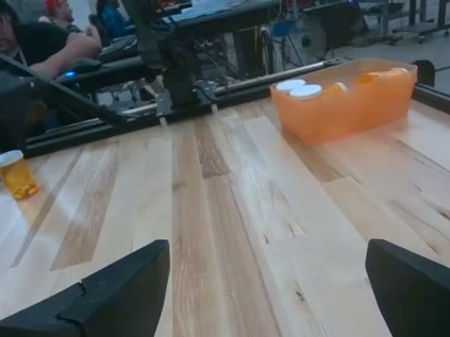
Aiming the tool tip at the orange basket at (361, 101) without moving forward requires 16.4 cm right and 0.8 cm up.
